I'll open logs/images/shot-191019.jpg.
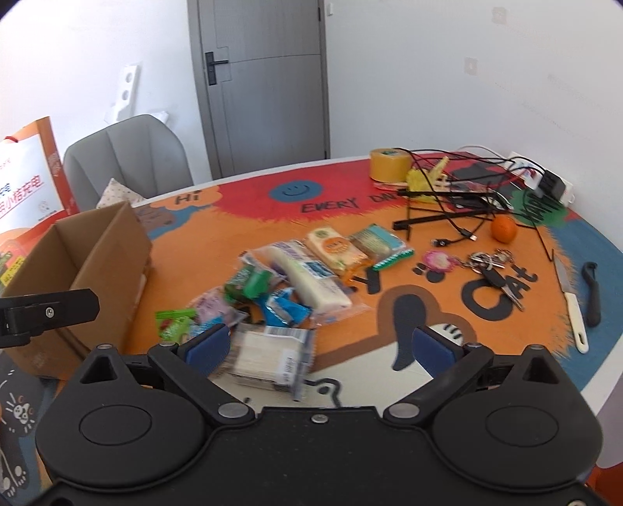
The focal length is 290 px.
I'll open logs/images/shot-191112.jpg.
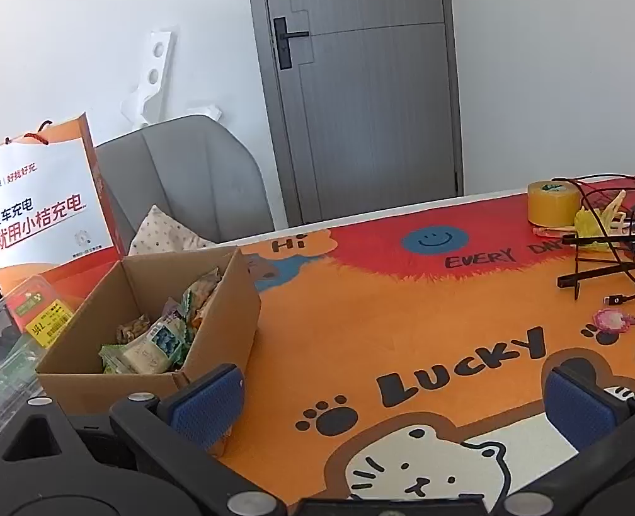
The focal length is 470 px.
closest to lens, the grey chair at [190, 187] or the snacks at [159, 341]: The snacks.
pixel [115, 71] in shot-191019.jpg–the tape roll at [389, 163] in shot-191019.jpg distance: 75.2 in.
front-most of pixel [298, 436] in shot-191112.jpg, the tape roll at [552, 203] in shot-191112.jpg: Pixel [298, 436] in shot-191112.jpg.
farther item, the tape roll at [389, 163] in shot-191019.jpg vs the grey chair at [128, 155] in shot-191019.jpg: The grey chair.
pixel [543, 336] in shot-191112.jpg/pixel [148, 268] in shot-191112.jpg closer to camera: Pixel [543, 336] in shot-191112.jpg.
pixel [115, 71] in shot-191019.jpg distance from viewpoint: 48.3 in.
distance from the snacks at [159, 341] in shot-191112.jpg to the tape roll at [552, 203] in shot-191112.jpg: 21.2 in.
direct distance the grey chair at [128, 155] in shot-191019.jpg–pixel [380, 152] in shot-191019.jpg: 33.9 in.
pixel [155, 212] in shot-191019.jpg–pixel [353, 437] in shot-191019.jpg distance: 22.3 in.
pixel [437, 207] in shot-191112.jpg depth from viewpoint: 29.8 in.
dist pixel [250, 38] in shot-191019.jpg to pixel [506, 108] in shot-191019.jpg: 63.9 in.
